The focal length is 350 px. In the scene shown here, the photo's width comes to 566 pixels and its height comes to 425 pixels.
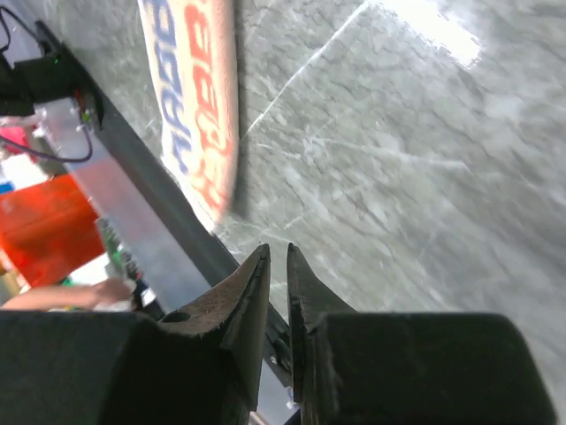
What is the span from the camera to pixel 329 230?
0.242 metres

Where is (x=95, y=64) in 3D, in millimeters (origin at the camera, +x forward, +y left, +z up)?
(454, 258, 193)

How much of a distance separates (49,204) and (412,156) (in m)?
1.287

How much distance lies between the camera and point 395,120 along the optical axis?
0.549ft

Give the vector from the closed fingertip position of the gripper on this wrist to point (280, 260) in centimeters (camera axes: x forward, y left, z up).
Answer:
(16.3, 0.3, -2.6)

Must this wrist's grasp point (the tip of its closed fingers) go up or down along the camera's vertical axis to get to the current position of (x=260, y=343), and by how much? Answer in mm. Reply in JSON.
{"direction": "down", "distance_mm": 29}

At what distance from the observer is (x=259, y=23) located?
0.205m

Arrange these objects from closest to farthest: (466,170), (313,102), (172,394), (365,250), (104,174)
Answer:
1. (172,394)
2. (466,170)
3. (313,102)
4. (365,250)
5. (104,174)

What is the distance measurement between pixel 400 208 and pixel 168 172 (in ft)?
1.053

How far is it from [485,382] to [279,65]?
206mm

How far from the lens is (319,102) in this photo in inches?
7.78

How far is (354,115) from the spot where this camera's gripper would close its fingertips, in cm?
8.7

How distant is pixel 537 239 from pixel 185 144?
12.12 inches

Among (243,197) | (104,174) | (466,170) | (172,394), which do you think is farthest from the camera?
(104,174)

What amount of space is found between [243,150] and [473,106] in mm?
179

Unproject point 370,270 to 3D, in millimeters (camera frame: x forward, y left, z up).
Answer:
(229, -53, -39)

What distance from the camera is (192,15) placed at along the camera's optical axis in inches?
9.59

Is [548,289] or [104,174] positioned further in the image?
[104,174]

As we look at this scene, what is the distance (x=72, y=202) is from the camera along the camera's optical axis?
1156 mm

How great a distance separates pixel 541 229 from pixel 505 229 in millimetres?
14

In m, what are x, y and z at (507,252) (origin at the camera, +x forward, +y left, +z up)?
(0.155, -0.098, -0.019)

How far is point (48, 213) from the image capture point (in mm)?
1102

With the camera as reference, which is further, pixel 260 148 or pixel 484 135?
pixel 260 148

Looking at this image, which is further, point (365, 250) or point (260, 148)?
point (260, 148)

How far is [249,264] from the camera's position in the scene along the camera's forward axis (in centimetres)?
11.8

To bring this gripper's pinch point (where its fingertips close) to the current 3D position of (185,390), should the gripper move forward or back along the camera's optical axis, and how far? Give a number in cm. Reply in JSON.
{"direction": "back", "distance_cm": 9.8}

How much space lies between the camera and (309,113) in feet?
0.681
